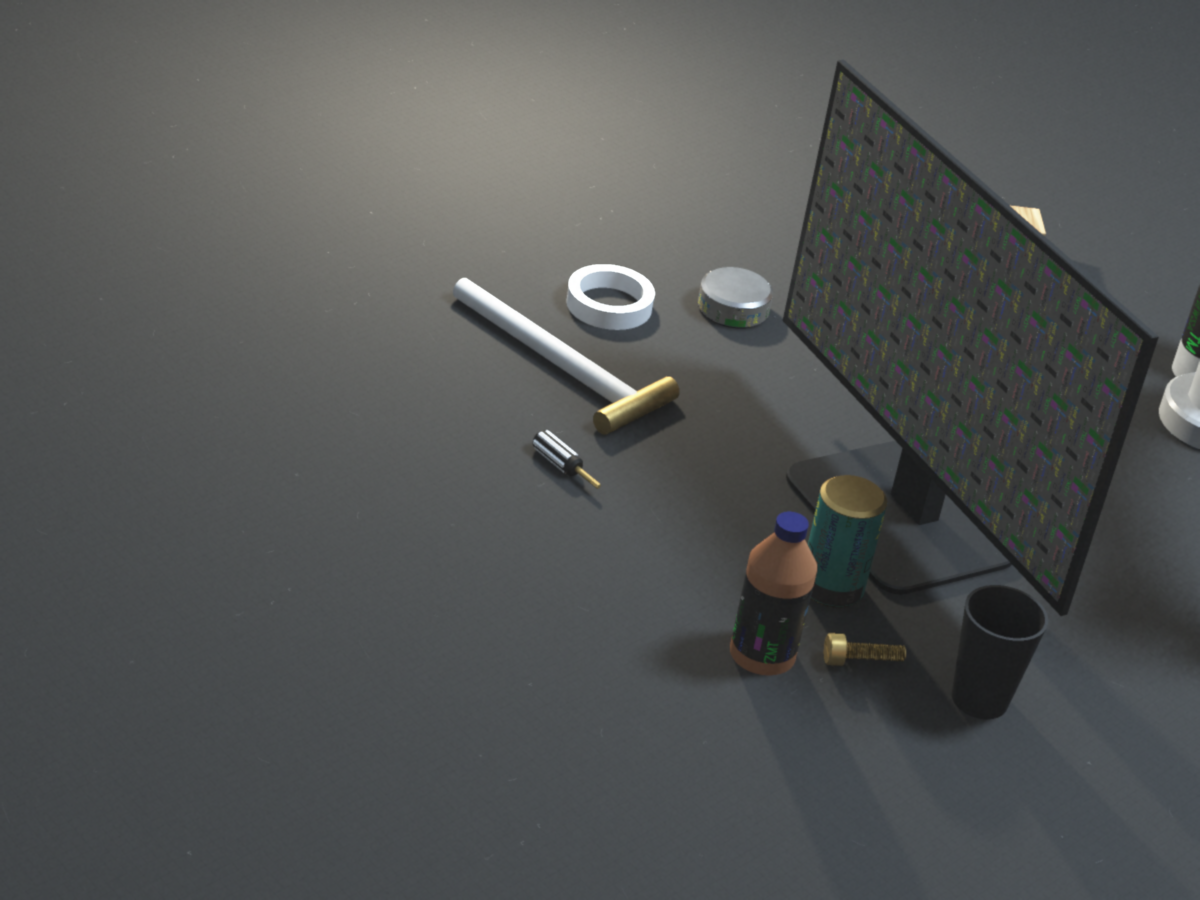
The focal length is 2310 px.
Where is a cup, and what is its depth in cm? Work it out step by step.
Location: (995, 648)
Endpoints: (990, 718), (1010, 587)
Apparent size = √((1010 − 990)² + (718 − 587)²) = 133 px
Physical size ≈ 12.5 cm
Distance from the camera = focal length × physical size / apparent size = 2310 × 12.5 / 133 = 217.1 cm
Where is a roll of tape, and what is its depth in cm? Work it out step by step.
Location: (605, 312)
Endpoints: (568, 290), (652, 304)
Apparent size = √((652 − 568)² + (304 − 290)²) = 85 px
Physical size ≈ 9.8 cm
Distance from the camera = focal length × physical size / apparent size = 2310 × 9.8 / 85 = 266.3 cm
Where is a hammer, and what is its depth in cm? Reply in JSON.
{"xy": [572, 362], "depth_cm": 254.3}
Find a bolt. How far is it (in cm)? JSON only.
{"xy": [858, 650], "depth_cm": 221.7}
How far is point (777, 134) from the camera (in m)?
3.072
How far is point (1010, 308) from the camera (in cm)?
218.2
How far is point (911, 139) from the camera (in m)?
2.274
